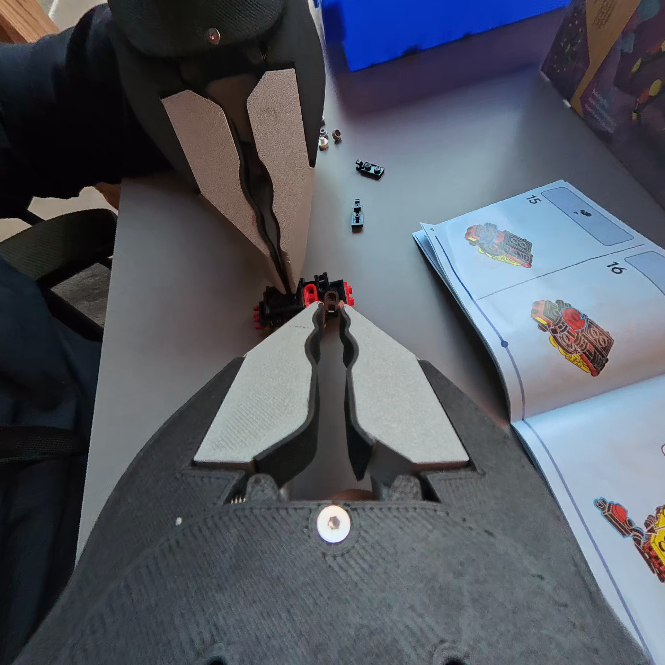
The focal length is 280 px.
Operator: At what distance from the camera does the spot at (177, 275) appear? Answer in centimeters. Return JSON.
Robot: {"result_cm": 21}
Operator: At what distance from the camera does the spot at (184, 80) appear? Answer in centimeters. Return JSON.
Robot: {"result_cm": 13}
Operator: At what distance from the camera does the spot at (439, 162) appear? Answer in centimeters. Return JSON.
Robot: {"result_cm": 21}
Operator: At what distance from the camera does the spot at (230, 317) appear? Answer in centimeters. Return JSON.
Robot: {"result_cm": 19}
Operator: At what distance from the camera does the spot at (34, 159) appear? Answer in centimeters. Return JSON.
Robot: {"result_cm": 23}
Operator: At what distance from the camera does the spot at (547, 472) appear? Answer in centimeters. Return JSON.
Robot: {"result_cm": 13}
